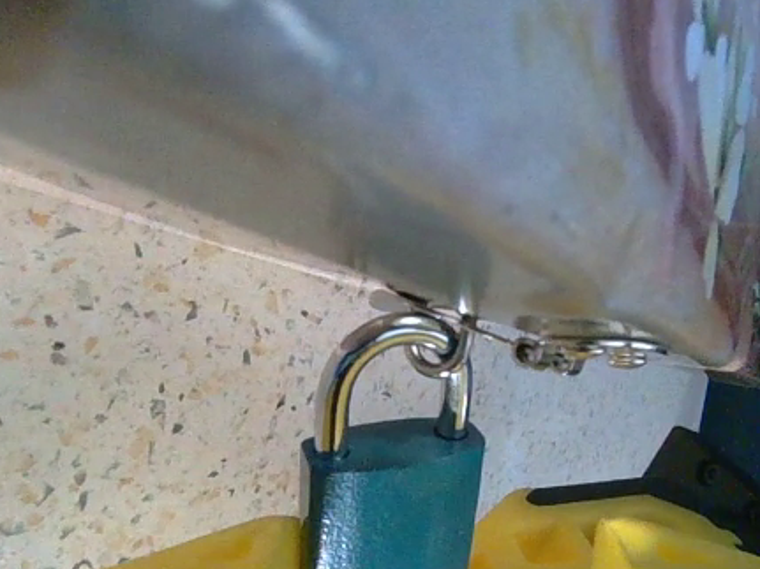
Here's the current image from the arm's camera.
If this photo were flipped upside down, would the padlock appear below the silver shackle?
A) no
B) yes
Answer:
A
If the items were listed from top to bottom as they appear in the image, would the silver shackle come after the padlock?
A) no
B) yes
Answer:
A
